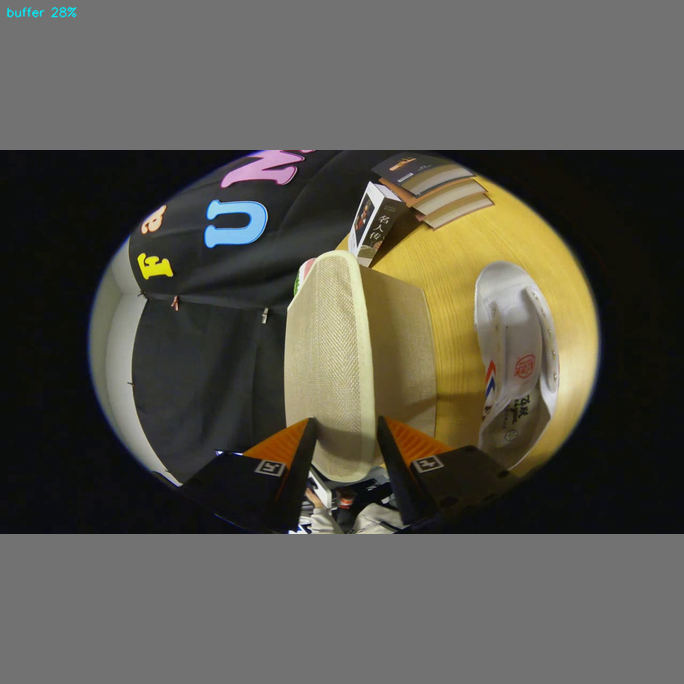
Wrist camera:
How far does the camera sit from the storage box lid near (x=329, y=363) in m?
0.139 meters
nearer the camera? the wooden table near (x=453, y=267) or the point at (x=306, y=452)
The point at (x=306, y=452)
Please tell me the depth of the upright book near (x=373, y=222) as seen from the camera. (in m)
0.232 meters
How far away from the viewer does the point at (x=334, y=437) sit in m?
0.126 meters
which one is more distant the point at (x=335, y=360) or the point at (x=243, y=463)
The point at (x=335, y=360)
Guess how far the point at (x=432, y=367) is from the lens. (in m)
0.233 meters
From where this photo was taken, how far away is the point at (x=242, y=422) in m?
0.917 meters
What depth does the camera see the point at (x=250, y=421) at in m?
0.941 meters
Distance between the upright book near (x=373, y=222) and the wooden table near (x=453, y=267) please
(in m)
0.167 meters
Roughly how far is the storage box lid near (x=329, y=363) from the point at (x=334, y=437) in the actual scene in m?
0.070 meters
